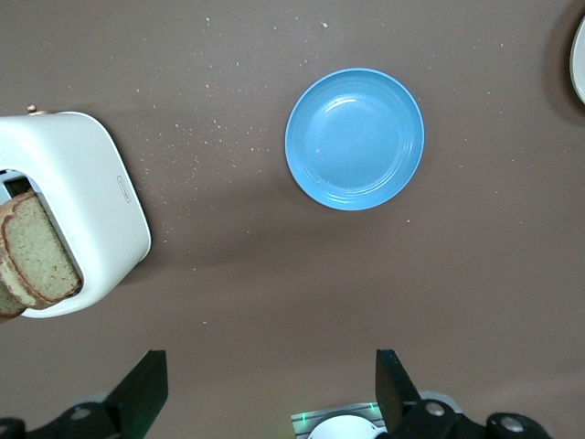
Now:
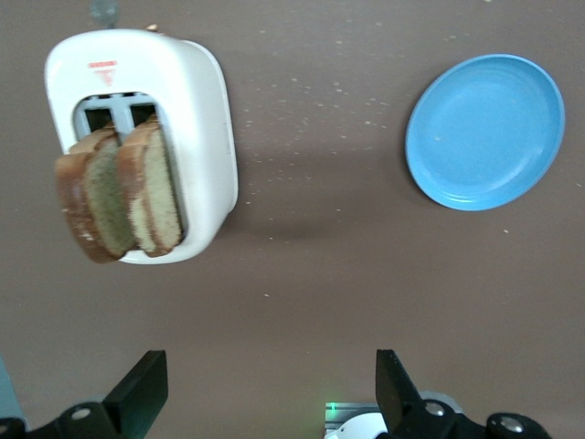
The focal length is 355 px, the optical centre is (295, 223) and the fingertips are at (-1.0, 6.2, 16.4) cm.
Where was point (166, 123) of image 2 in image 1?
[39, 190]
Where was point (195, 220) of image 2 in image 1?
[87, 269]
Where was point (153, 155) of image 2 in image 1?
[22, 221]
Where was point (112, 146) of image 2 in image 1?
out of view
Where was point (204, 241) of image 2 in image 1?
[104, 285]
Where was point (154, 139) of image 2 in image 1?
[24, 207]
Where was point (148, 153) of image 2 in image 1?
[14, 221]
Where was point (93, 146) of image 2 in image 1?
out of view
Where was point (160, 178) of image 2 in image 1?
[39, 238]
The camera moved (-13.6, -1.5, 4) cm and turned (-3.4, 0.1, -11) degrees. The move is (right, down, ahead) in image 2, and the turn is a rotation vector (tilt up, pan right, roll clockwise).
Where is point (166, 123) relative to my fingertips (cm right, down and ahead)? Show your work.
Match in image 1: (39, 190)
Lens distortion: small
With the camera's turn undone = (39, 190) rotated by (3.4, -0.1, 11) degrees = (48, 120)
Disparity in x = 48 - 166 = -118 px
Pixels from centre = 48 - 295 = -247 px
Depth = (focal length × move right - pixels from centre × move ahead) / disparity = (355 × (-13.6) - (-247) × 4) / (-118) = (-4828 - (-988)) / (-118) = -3840 / (-118) = 32.5 cm
Right of the camera = (x - centre x) × depth / focal length = (166 - 295) × 32.5 / 355 = -11.8 cm
Down from the camera = (y - centre y) × depth / focal length = (123 - 223) × 32.5 / 355 = -9.2 cm
From the fingertips = (right, down, depth) - fingertips = (-11.8, -9.2, 32.5) - (-1.0, 6.2, 16.4) = (-10.8, -15.4, 16.1) cm
Between the fingers? no
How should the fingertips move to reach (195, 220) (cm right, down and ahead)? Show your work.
Match in image 1: (87, 269)
Lens distortion: small
With the camera's turn undone = (87, 269) rotated by (3.4, -0.1, 11) degrees = (84, 207)
Disparity in x = 84 - 195 = -111 px
Pixels from centre = 84 - 295 = -211 px
Depth = (focal length × move right - pixels from centre × move ahead) / disparity = (355 × (-13.6) - (-211) × 4) / (-111) = (-4828 - (-844)) / (-111) = -3984 / (-111) = 35.9 cm
Right of the camera = (x - centre x) × depth / focal length = (195 - 295) × 35.9 / 355 = -10.1 cm
Down from the camera = (y - centre y) × depth / focal length = (220 - 223) × 35.9 / 355 = -0.3 cm
From the fingertips = (right, down, depth) - fingertips = (-10.1, -0.3, 35.9) - (-1.0, 6.2, 16.4) = (-9.1, -6.5, 19.5) cm
Between the fingers? no
